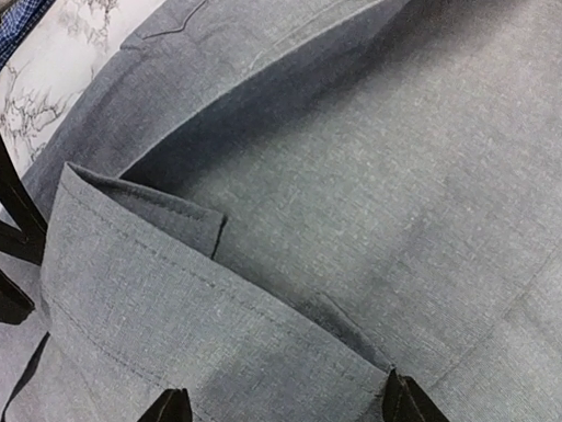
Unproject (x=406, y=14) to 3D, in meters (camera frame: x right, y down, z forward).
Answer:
(0.049, -0.076, 0.128)

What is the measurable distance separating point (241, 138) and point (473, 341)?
10.6 centimetres

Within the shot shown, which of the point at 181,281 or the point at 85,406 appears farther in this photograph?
the point at 85,406

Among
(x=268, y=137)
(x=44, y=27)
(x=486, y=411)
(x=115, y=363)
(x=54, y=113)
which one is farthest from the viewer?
(x=44, y=27)

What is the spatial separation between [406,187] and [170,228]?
8.0 centimetres

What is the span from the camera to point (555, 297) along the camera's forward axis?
0.09 m

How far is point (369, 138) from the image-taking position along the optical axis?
0.12 meters

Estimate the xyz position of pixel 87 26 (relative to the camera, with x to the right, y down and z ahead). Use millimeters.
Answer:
(-130, -125, 211)

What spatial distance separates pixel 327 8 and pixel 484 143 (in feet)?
0.28

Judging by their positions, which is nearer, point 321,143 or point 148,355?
point 148,355

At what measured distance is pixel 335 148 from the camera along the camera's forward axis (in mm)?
128

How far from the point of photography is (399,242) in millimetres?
114

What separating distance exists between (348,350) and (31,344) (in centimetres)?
16.0

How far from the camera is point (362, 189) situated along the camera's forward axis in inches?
4.80

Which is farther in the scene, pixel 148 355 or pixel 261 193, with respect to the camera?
pixel 261 193

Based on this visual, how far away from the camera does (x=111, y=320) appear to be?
0.364 feet

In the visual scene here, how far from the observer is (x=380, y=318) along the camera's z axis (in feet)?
0.37

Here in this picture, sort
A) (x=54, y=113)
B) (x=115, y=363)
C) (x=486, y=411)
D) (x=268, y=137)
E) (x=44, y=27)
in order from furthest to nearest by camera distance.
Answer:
(x=44, y=27) → (x=54, y=113) → (x=268, y=137) → (x=115, y=363) → (x=486, y=411)

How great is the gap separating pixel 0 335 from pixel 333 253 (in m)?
0.19

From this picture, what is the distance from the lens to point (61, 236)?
0.365 feet

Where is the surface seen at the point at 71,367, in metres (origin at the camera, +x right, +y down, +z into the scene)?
(-0.097, 0.072, 0.146)

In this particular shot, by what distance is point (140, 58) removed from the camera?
171mm

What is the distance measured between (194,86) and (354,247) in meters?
0.10
